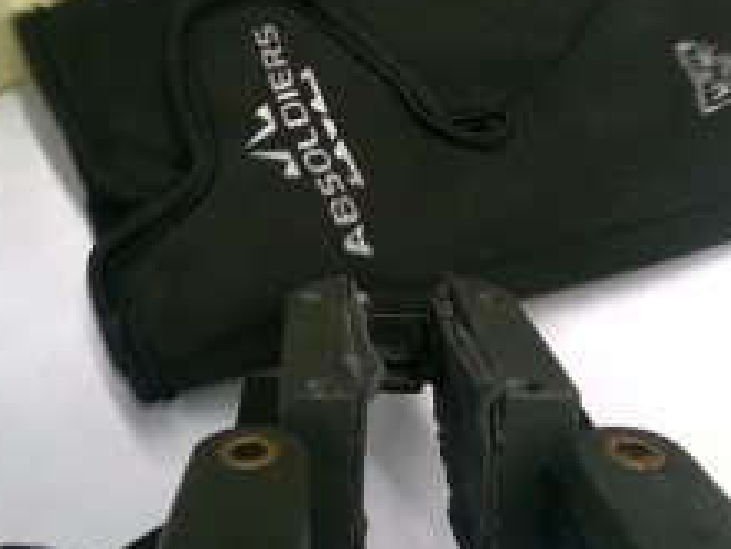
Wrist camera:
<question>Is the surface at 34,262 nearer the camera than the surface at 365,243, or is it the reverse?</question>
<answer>The surface at 365,243</answer>
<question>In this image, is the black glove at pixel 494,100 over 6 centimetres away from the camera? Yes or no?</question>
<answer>Yes</answer>
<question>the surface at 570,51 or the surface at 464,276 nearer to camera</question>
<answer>The surface at 464,276</answer>
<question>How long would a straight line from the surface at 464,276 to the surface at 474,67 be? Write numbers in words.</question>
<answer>Four centimetres</answer>
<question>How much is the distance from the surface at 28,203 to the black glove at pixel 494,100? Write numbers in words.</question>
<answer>Nine centimetres</answer>
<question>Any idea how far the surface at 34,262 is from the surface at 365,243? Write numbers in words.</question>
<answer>Six centimetres</answer>
